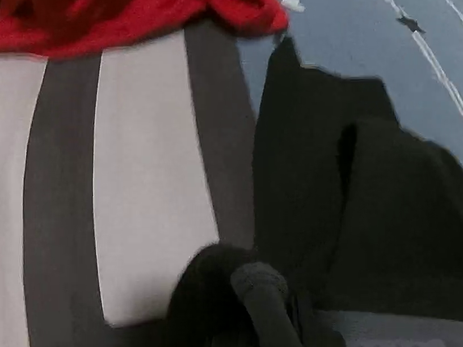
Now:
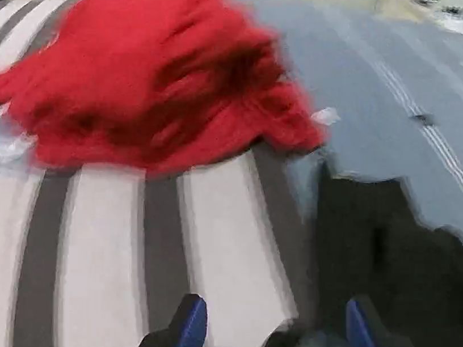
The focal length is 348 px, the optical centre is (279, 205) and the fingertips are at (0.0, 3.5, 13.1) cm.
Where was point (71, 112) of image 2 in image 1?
out of view
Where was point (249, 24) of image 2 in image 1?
out of view
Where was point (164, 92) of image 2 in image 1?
out of view
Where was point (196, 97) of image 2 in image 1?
out of view
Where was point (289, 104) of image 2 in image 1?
out of view
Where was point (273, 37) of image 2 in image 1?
out of view
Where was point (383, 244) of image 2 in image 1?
[355, 153]
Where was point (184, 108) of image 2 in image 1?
out of view
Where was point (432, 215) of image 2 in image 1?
[415, 127]
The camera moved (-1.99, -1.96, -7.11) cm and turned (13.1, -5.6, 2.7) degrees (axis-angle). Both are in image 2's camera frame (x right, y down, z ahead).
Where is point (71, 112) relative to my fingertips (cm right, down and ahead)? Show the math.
In image 1: out of view, so can't triangulate
Depth ≈ 24.7 cm
Right of the camera ≈ -17.5 cm
Down from the camera ≈ -7.8 cm
Offset = (right, down, depth) − fingertips = (-17.5, -7.8, 24.7) − (0.0, 3.5, 13.1) = (-17.5, -11.3, 11.6) cm
Between the fingers? no
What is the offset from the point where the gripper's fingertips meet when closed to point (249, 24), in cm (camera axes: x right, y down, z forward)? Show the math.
In image 1: out of view, so can't triangulate
Depth ≈ 28.5 cm
Right of the camera ≈ -2.7 cm
Down from the camera ≈ -16.5 cm
Offset = (right, down, depth) − fingertips = (-2.7, -16.5, 28.5) − (0.0, 3.5, 13.1) = (-2.7, -20.0, 15.4) cm
Between the fingers? no
